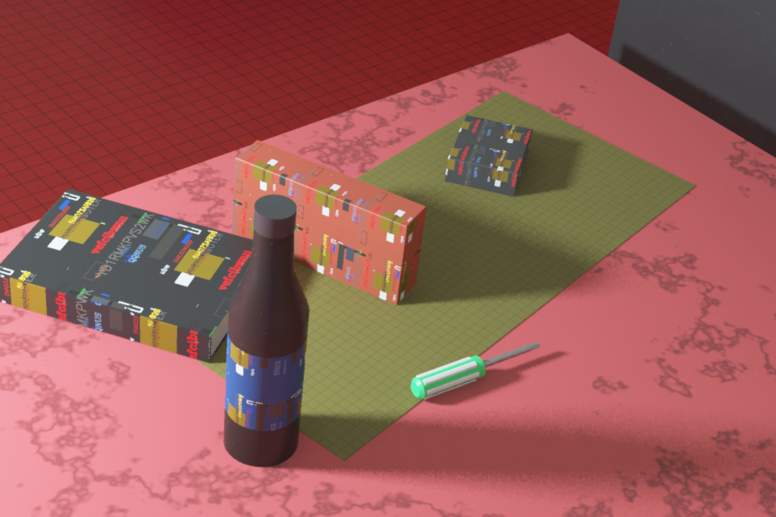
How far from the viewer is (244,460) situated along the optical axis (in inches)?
44.32

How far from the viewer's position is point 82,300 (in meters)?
1.220

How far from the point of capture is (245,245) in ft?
4.263

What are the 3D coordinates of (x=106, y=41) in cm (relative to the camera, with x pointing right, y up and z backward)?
(-61.0, 47.0, -310.7)

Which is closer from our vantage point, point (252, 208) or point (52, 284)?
point (52, 284)

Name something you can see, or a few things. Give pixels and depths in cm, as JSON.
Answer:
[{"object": "box", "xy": [335, 220], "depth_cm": 128.5}]

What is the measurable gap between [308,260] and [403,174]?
7.53 inches

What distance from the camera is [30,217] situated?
2.586 meters

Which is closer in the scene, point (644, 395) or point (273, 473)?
point (273, 473)

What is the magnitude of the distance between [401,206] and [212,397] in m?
0.240

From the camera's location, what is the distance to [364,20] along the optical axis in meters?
3.297

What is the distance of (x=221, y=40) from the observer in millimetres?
3159

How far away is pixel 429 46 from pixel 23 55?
2.910ft

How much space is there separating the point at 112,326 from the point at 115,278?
0.045m

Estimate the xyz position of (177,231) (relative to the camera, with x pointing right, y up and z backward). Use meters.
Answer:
(-0.192, 0.025, -1.306)

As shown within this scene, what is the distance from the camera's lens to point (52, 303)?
123.2cm

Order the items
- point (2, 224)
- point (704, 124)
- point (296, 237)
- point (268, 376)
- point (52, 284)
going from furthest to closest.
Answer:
1. point (2, 224)
2. point (704, 124)
3. point (296, 237)
4. point (52, 284)
5. point (268, 376)

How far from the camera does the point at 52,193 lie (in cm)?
265.1
